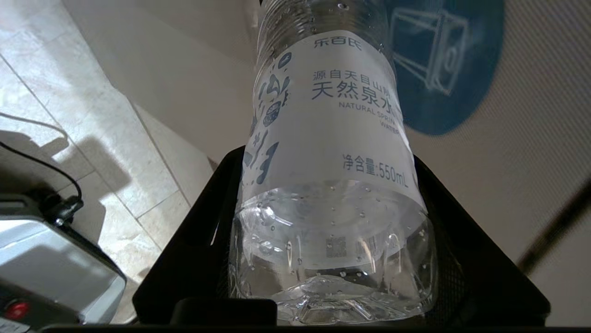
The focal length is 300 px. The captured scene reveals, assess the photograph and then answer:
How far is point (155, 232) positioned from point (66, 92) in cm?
45.1

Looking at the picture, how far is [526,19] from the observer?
3.32 inches

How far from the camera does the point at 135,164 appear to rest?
73.9 cm

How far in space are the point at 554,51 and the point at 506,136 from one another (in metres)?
0.03

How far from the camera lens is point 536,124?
3.85 inches

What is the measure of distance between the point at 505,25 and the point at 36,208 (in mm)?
610

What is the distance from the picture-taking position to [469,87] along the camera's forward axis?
0.355 feet

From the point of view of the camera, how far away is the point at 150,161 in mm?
762

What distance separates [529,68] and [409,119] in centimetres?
5.2

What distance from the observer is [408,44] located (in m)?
0.12

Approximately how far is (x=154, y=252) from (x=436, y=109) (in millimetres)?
957

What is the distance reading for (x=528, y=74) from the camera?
0.09 metres

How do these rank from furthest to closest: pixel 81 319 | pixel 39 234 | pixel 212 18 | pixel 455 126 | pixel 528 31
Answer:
pixel 81 319 > pixel 39 234 > pixel 212 18 > pixel 455 126 > pixel 528 31

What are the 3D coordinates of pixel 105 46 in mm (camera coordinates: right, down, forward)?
(-284, -186, 446)

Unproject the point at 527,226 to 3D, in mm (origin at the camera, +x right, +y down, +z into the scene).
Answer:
(95, 23, 122)

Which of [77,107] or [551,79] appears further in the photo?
[77,107]

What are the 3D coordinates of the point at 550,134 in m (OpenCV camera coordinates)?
(0.082, -0.012, 0.096)

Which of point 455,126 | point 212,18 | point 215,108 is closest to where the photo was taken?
point 455,126

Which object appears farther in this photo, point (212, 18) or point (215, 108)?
point (215, 108)

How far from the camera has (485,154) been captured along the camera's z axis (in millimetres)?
118

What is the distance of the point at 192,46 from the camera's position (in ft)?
0.77

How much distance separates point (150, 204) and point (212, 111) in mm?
639

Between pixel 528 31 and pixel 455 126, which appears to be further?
pixel 455 126
